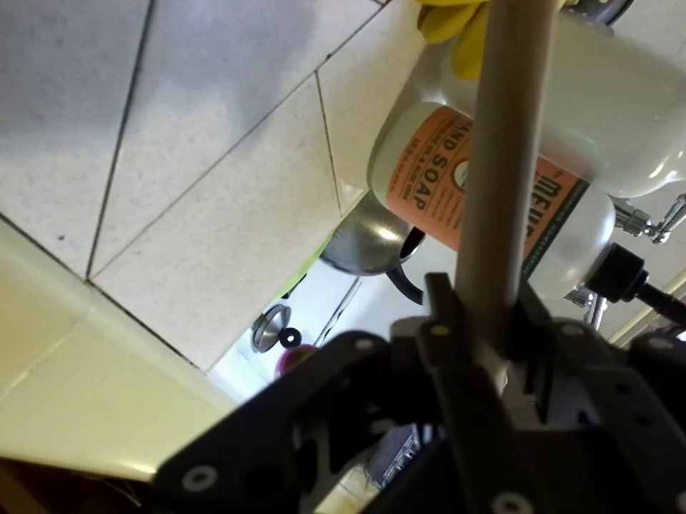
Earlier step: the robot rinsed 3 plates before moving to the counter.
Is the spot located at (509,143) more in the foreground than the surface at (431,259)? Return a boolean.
true

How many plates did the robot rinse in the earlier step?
The robot rinsed 3 plates.

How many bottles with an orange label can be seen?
There is one bottle with an orange label.

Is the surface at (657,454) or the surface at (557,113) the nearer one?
the surface at (657,454)

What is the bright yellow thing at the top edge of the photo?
It looks like part of a yellow rubber glove.

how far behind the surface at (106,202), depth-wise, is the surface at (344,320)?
36.4 inches

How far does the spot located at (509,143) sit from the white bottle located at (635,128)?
6.1 inches

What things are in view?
Soap bottle, white bottle, wooden stick, yellow glove, metal pan, sink, tiles, black gripper

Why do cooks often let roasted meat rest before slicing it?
Resting helps the meat keep more of its juices when it is cut.

